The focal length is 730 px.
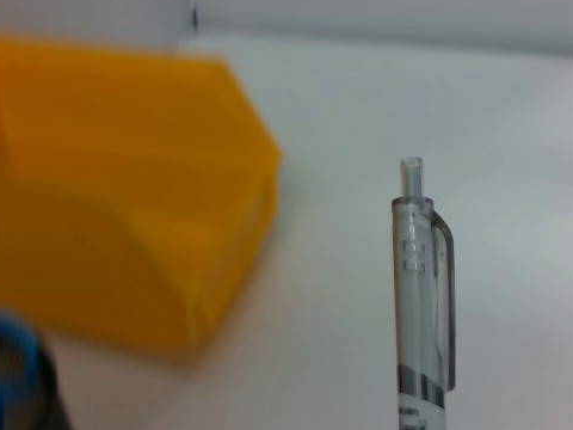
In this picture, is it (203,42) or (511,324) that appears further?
(203,42)

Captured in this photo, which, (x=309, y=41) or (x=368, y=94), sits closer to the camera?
(x=368, y=94)

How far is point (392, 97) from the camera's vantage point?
653mm

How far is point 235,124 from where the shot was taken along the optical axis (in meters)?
0.45

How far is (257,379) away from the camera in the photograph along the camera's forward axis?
1.309 feet

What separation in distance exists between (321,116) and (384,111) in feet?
0.18

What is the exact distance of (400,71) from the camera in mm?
694

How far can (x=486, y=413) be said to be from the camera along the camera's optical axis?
14.65 inches

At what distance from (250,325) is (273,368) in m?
0.04

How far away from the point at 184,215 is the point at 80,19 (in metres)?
0.22

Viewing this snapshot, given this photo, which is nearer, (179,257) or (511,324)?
(511,324)

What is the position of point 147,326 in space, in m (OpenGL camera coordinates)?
(-0.075, -0.060, -0.388)

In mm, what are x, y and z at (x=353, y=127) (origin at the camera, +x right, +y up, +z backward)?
(57, 74, -616)

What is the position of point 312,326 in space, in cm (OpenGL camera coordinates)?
(1.5, -6.6, -42.9)

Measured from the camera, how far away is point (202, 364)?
410 millimetres

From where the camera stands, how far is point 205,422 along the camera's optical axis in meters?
0.38

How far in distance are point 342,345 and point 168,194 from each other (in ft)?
0.53

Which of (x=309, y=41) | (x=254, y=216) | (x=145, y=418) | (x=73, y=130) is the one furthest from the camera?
(x=309, y=41)

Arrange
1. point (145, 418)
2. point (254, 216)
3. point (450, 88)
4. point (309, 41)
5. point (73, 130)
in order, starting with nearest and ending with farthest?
point (145, 418) → point (254, 216) → point (73, 130) → point (450, 88) → point (309, 41)

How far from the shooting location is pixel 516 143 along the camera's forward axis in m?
0.57

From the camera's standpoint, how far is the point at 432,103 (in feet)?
2.10

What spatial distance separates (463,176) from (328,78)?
0.658 feet

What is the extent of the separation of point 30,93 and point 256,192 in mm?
177
